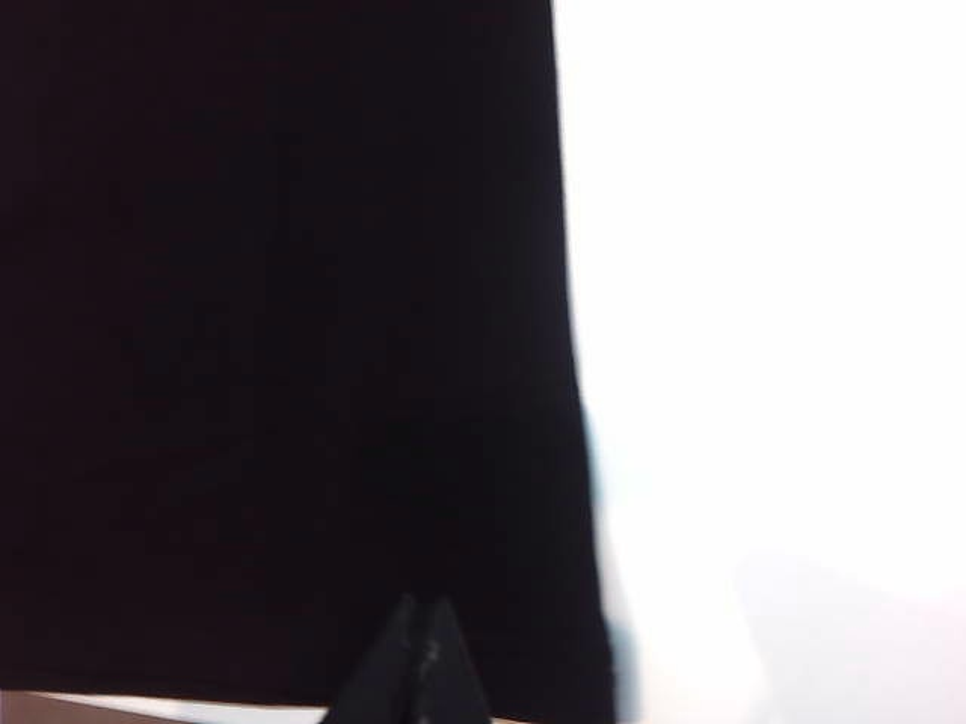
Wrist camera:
1. L/R offset to the shirt located at x=272, y=331 from the tips?
A. left: 69 mm B. right: 69 mm
A. left: 69 mm
2. From the tips of the fingers, how far forward along the approach axis is the shirt located at x=272, y=331?
A. 257 mm B. 143 mm
B. 143 mm
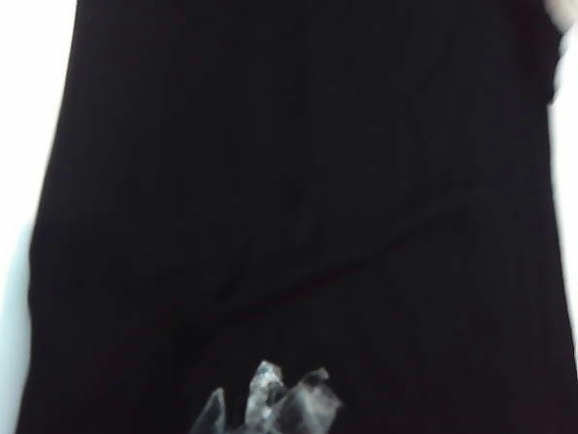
3. L/R offset to the black fabric located at x=295, y=196 from the tips? A rough figure will do.
Right: 19 mm
4. From the tips of the fingers, how far forward along the approach axis is the black fabric located at x=295, y=196?
A. 613 mm B. 139 mm C. 292 mm
B. 139 mm
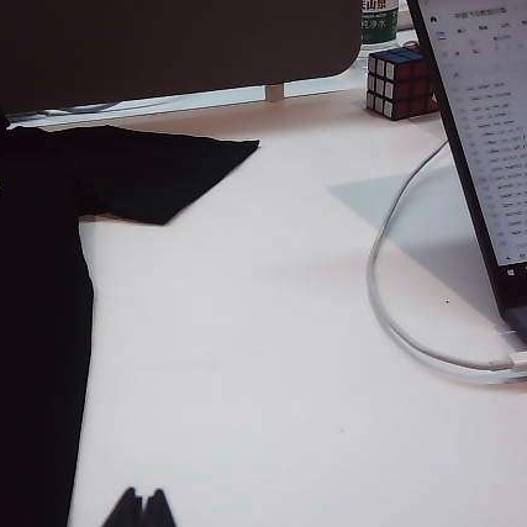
5. L/R offset to the open laptop located at x=526, y=137 from the tips?
A. left: 177 mm B. right: 177 mm
B. right: 177 mm
6. From the tips of the fingers, how far forward along the approach axis is the open laptop located at x=526, y=137?
A. 118 mm B. 239 mm C. 58 mm
B. 239 mm
